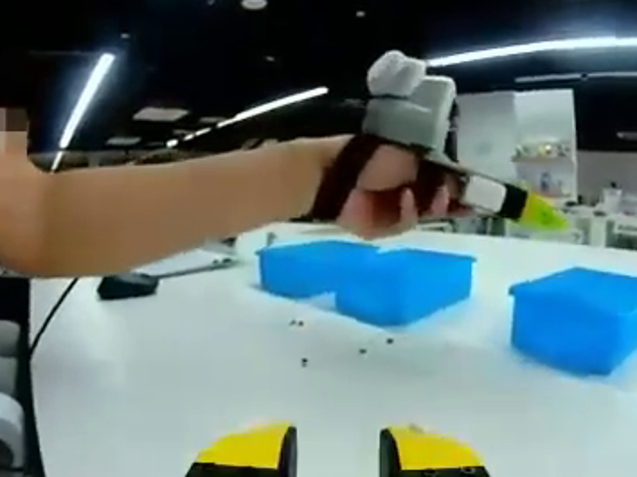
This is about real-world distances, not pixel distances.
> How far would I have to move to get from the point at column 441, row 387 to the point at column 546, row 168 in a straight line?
13.2 ft
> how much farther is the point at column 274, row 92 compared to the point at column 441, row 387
14.9 ft
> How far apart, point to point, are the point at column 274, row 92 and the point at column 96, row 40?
8.0 ft
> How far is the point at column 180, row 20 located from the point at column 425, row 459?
13.1 ft
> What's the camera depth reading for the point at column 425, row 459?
0.3 ft
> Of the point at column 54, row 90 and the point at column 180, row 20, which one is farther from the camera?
the point at column 54, row 90
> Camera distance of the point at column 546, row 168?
11.3 ft
